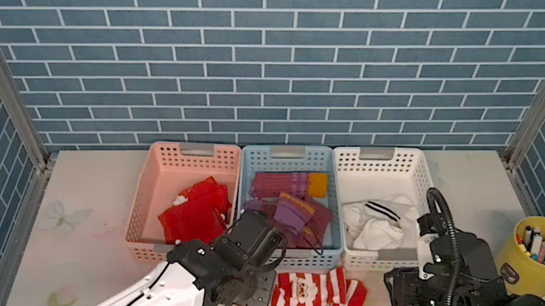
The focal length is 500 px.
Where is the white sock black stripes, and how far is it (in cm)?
(381, 227), 100.5 cm
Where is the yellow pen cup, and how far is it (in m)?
(543, 250), 0.924 m
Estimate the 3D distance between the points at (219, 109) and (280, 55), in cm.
20.2
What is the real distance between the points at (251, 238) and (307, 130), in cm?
63.5
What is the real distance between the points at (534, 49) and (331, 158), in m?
0.48
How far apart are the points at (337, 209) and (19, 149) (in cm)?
76.7
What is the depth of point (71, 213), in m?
1.12
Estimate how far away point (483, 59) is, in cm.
105.9
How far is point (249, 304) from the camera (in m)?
0.75
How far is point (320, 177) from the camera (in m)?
1.14
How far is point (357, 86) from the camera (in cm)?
110.9
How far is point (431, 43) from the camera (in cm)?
102.9
